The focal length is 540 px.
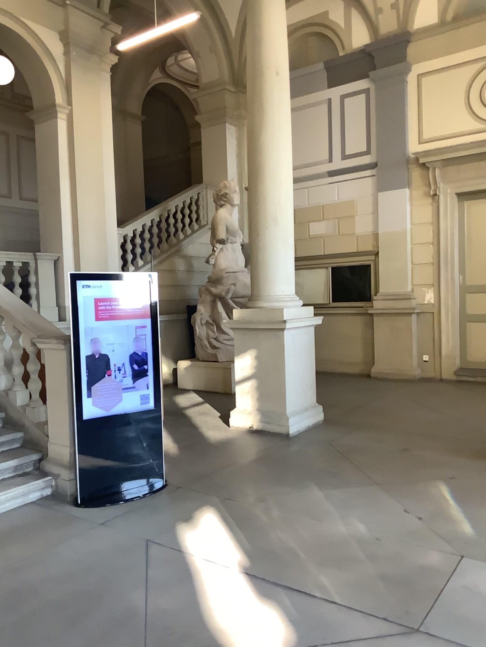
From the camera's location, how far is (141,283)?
4.59 meters

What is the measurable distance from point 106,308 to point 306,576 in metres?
2.53

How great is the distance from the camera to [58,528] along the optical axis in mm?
3715

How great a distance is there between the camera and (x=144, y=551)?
3.32m

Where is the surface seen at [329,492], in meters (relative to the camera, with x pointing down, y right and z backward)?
(1.38, 0.68, -4.19)

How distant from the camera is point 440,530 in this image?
346cm

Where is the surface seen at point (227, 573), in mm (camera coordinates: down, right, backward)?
(1453, -80, -3025)

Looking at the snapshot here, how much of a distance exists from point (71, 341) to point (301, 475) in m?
2.26

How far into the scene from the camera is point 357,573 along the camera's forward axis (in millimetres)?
2982

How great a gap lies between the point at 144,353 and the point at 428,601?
2.81 m

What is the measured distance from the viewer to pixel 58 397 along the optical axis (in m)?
4.47

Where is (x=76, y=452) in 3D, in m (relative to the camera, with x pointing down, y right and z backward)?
(1.08, -1.31, -4.24)

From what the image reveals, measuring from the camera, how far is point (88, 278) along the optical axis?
171 inches

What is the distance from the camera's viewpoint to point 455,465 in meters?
4.69

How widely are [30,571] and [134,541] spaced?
0.64m

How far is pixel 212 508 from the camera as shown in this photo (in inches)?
156
